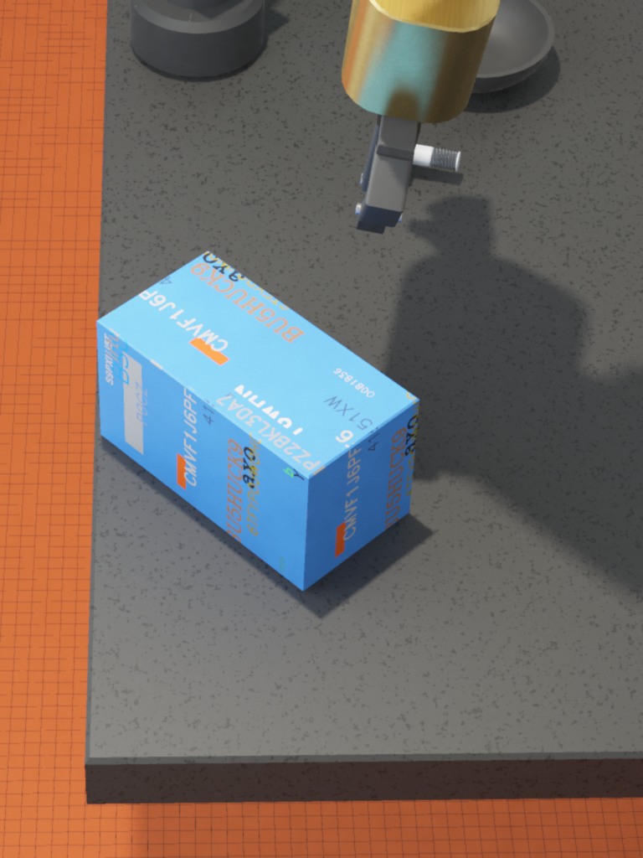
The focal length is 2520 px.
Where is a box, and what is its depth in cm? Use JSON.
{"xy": [256, 418], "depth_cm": 101.7}
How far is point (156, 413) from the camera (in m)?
1.057
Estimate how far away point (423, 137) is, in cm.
125.6
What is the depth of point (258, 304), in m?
1.064
